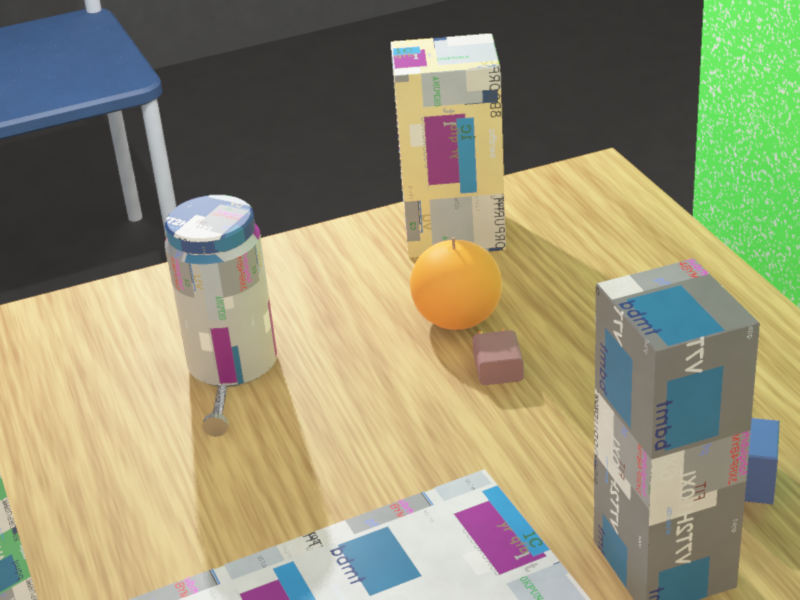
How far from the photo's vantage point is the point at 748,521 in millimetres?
968

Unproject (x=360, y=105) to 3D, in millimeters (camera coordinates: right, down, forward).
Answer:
(-92, -455, 3346)

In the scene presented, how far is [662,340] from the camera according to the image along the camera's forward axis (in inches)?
31.26

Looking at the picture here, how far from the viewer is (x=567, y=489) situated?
3.305ft

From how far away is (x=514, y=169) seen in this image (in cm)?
304.0

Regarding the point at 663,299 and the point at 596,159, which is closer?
the point at 663,299

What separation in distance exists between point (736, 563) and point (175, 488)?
1.310 feet

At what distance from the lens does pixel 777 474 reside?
1005 millimetres

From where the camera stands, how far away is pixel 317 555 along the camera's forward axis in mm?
969

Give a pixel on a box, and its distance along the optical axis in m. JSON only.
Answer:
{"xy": [450, 141], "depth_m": 1.211}

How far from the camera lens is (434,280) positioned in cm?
113.9

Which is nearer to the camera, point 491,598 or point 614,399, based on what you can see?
point 614,399

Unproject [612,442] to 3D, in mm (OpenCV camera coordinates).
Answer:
(131, 88, 883)

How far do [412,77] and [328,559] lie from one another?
420 millimetres

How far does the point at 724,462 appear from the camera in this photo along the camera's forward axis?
0.853 m

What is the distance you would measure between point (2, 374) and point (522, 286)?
439 millimetres

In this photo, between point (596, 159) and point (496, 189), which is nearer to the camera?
point (496, 189)

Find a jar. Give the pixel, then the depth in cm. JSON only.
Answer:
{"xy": [220, 290], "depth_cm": 107.7}

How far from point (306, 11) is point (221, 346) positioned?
270.1 cm
